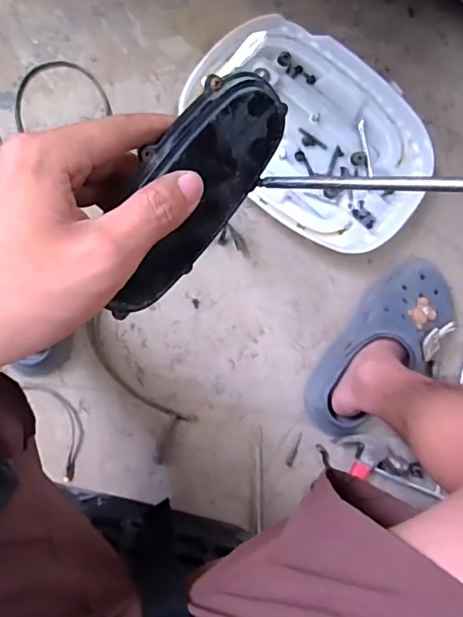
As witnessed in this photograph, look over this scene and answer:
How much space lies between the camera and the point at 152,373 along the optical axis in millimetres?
694

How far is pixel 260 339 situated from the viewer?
28.67 inches

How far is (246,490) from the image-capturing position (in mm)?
713

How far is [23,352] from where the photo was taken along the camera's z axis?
187 mm

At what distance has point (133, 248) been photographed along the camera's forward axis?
191 millimetres

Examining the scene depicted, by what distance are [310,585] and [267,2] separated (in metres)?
0.753

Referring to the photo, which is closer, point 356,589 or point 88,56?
point 356,589

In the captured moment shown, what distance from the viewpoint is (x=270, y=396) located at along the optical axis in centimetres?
72.9

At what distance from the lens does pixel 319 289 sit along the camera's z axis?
748 mm

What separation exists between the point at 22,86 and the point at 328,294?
0.524 m

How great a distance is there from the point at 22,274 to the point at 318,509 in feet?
1.076

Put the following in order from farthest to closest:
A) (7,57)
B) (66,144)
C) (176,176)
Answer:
(7,57) → (176,176) → (66,144)

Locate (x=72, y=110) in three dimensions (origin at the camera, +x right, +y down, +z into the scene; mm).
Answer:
(-226, -281, 685)

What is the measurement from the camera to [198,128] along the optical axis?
0.219 metres

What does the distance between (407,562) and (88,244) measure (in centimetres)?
30.0

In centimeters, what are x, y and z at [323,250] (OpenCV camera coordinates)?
(13.0, -8.5, 74.1)

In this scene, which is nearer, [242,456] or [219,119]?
[219,119]

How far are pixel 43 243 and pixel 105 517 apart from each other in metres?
0.482

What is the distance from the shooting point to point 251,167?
24.2 centimetres

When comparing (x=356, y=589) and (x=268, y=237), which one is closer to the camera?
(x=356, y=589)

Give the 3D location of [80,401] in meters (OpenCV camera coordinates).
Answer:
(-0.199, 0.120, 0.673)

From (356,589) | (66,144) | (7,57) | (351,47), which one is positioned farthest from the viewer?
(351,47)

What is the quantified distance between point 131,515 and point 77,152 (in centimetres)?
51.3
